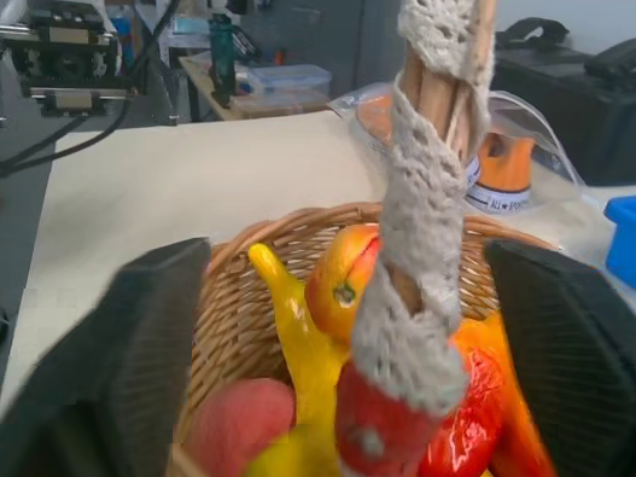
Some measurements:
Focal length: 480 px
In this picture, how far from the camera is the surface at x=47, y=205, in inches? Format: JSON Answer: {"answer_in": 18.6}
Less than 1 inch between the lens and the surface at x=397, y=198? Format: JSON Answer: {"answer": false}
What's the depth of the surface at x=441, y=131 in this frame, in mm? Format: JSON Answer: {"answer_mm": 78}
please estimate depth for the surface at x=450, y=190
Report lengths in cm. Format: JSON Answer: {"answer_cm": 7.7}
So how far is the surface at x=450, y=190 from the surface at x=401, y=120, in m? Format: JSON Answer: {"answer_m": 0.015}
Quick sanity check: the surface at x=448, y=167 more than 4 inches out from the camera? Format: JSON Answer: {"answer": false}
